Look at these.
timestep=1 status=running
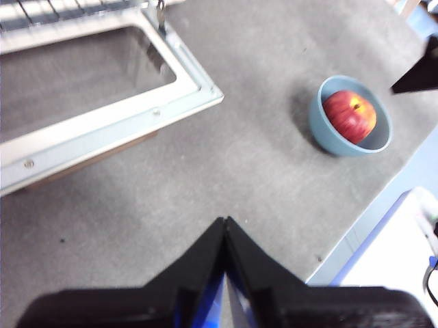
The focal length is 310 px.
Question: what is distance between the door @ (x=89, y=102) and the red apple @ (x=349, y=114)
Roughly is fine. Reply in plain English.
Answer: Approximately 32 centimeters.

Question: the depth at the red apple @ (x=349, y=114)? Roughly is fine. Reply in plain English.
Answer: Close to 41 centimeters.

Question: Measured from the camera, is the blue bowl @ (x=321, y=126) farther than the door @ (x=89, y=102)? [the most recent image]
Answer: Yes

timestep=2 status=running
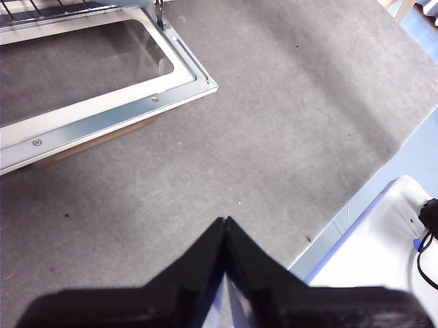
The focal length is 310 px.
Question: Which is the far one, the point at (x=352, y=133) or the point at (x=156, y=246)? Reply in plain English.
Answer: The point at (x=352, y=133) is deeper.

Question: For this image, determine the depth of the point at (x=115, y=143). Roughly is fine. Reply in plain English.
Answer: Approximately 35 centimeters.

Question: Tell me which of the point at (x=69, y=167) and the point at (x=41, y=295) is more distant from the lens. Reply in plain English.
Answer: It's the point at (x=69, y=167).

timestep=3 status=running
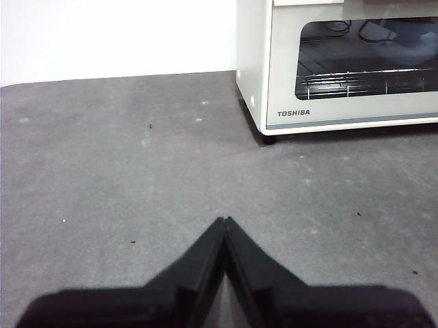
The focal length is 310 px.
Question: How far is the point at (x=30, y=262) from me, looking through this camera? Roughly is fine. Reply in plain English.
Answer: Maybe 26 centimeters.

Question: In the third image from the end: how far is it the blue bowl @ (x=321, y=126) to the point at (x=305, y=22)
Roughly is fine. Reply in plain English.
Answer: approx 27 centimeters

